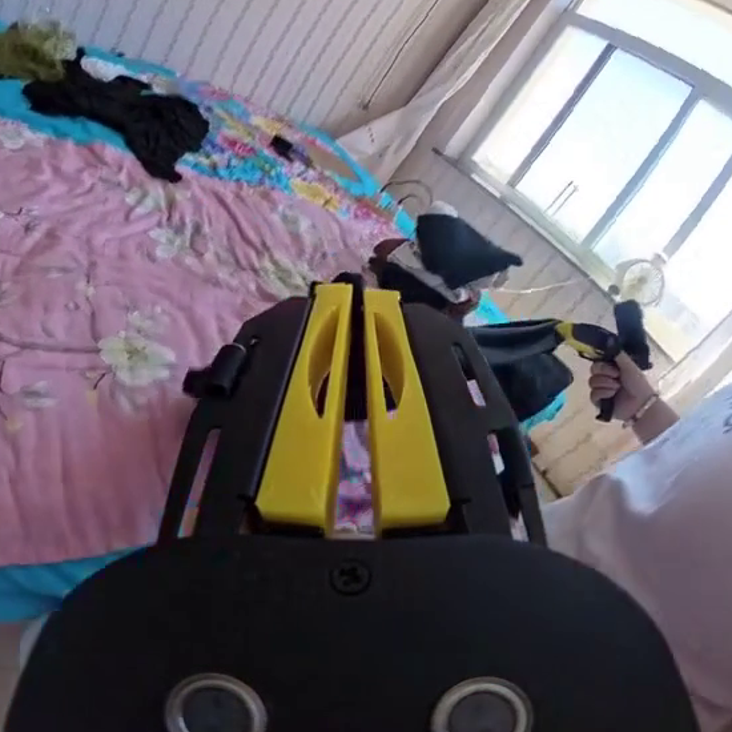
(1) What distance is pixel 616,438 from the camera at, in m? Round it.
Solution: Depth: 1.62 m.
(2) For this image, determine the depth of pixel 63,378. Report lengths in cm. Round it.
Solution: Roughly 36 cm.
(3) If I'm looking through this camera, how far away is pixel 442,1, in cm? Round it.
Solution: About 160 cm from the camera.
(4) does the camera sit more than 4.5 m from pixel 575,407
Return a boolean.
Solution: false
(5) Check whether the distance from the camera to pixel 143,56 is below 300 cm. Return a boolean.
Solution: true
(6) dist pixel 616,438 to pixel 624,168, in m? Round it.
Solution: About 1.48 m, straight-line.
